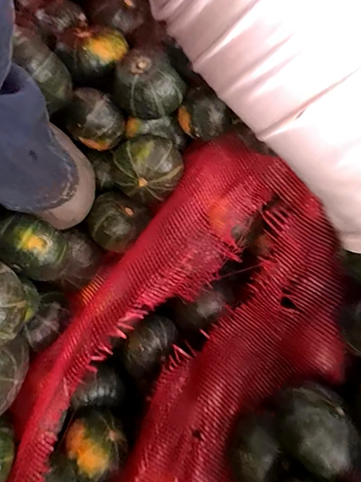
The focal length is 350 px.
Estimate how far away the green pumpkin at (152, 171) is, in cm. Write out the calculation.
Endpoints: (112, 170), (183, 169)
Real size ≈ 9.8 cm
Size in the image = √((183 − 112)² + (170 − 169)²) = 71 px
Depth = focal length × real size / size in the image = 350 × 9.8 / 71 = 48.3 cm
